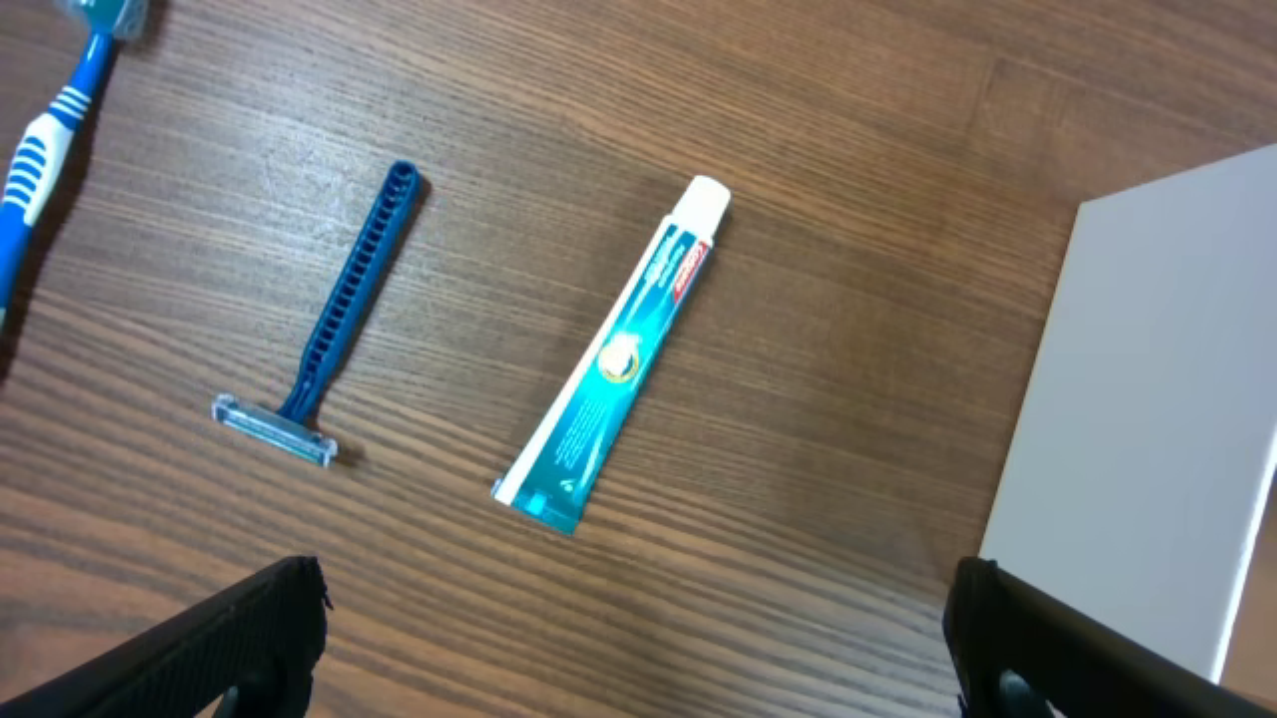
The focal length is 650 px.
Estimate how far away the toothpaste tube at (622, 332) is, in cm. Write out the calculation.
Actual span: about 14.2 cm
Edge pixels: (531, 514), (700, 177)
Span in pixels = sqrt((700 - 531)^2 + (514 - 177)^2) = 377 px
Depth = focal length * actual span / span in pixels = 650 * 14.2 / 377 = 24.5 cm
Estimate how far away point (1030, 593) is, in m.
0.078
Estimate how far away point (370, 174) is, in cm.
24.5
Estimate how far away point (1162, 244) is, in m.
0.231
